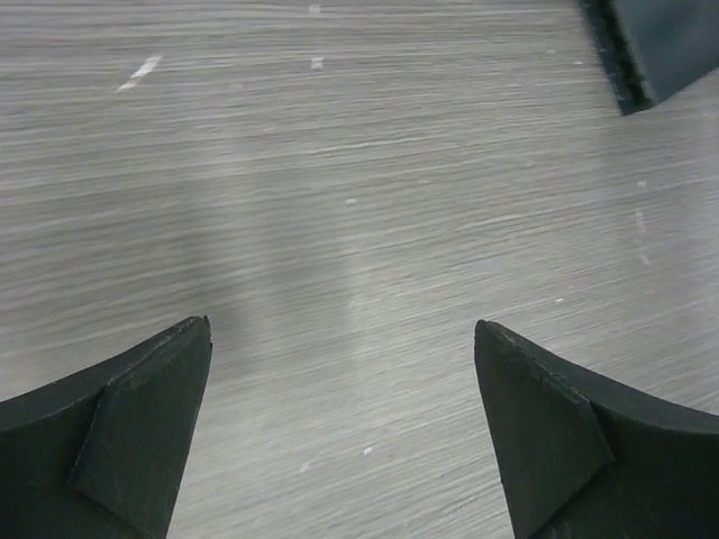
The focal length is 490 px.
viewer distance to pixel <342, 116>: 0.25 meters.
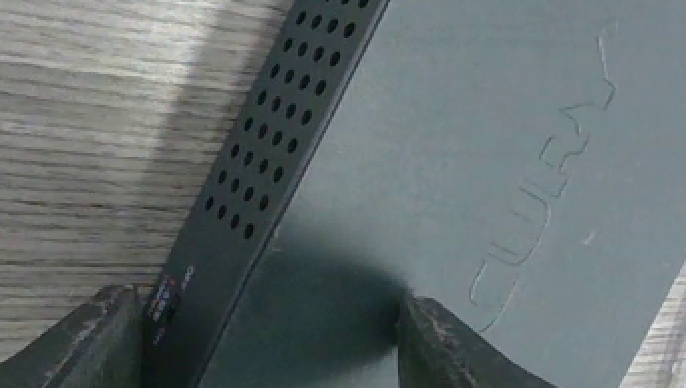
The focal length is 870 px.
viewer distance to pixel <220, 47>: 0.14 meters.
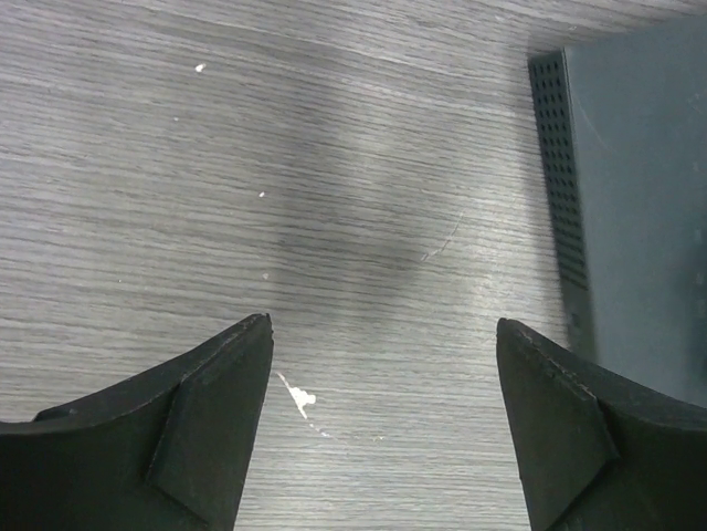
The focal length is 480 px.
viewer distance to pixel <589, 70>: 0.15 meters.
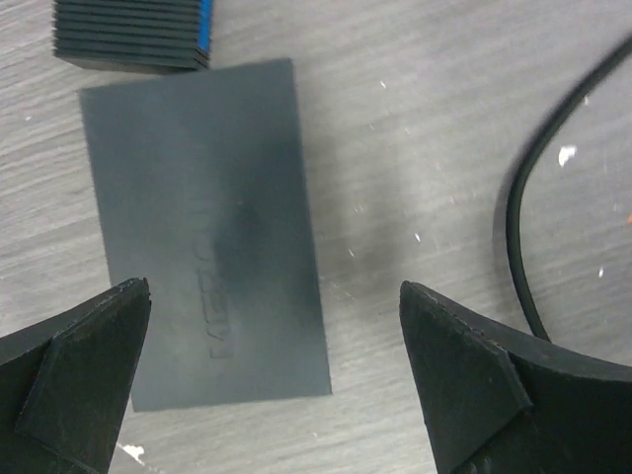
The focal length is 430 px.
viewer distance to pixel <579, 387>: 0.06 meters.
